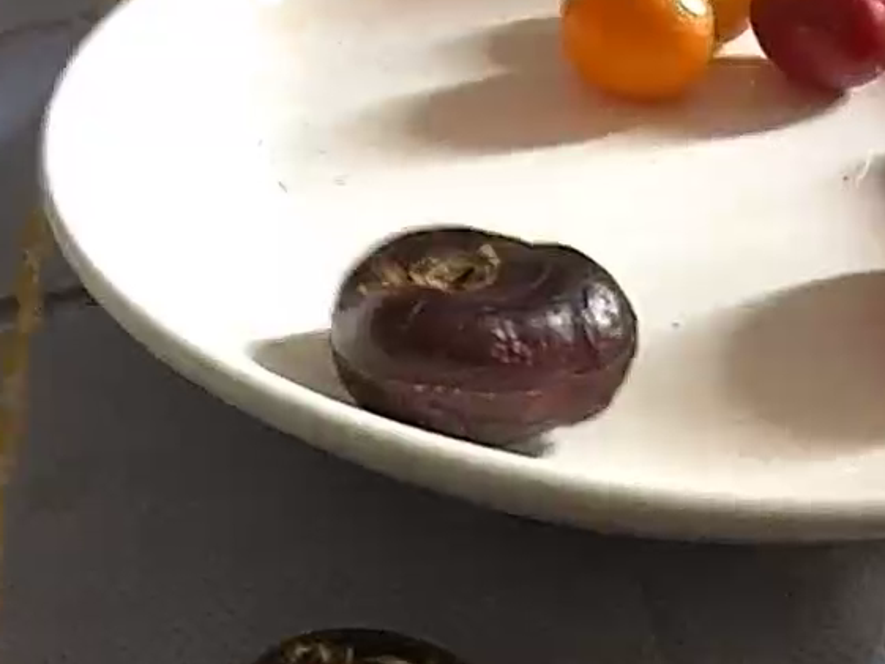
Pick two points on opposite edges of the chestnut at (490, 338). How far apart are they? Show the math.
Real span ≈ 4.4 cm
Edges: (333, 308), (627, 365)
Span in the image = √((627 − 333)² + (365 − 308)²) = 299 px
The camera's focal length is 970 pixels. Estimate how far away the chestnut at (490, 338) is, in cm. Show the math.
Distance = focal length × real span / span in the image = 970 × 4.4 / 299 = 14.3 cm
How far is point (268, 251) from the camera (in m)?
0.19
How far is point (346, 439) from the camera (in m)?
0.12
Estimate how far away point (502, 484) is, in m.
0.11
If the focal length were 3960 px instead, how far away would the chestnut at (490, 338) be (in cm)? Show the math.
Distance = focal length × real span / span in the image = 3960 × 4.4 / 299 = 58.3 cm
